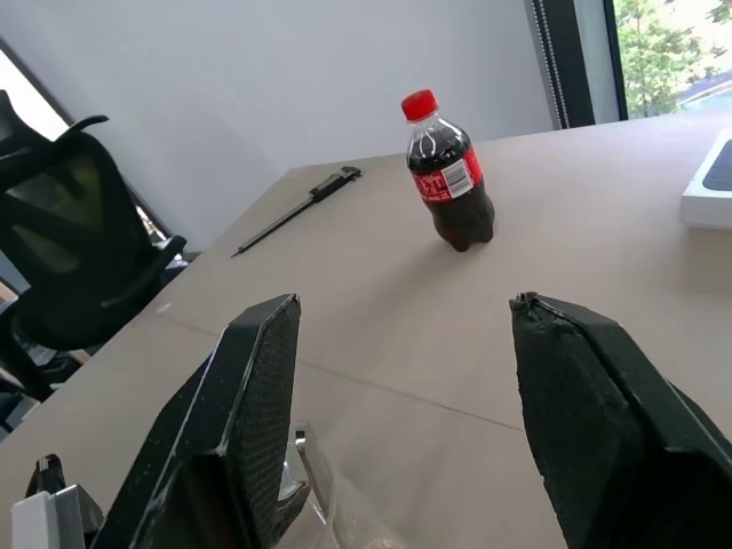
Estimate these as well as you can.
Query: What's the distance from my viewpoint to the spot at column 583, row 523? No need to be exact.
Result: 69 mm from the camera.
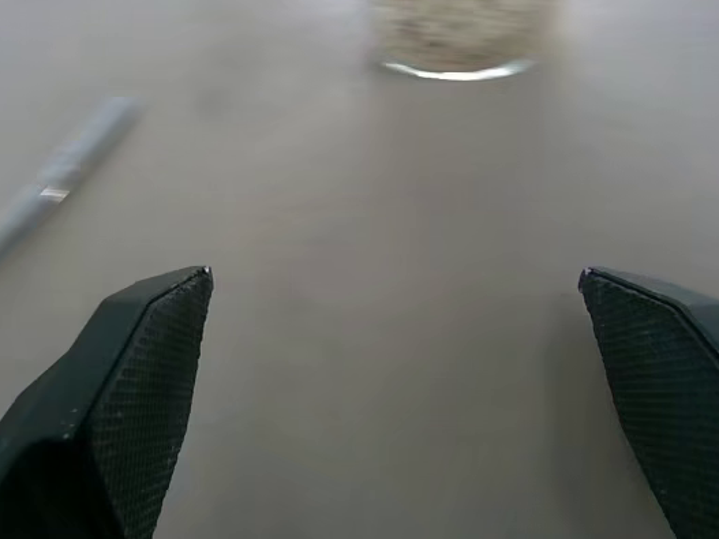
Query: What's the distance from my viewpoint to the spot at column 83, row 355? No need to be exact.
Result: 65 mm from the camera.
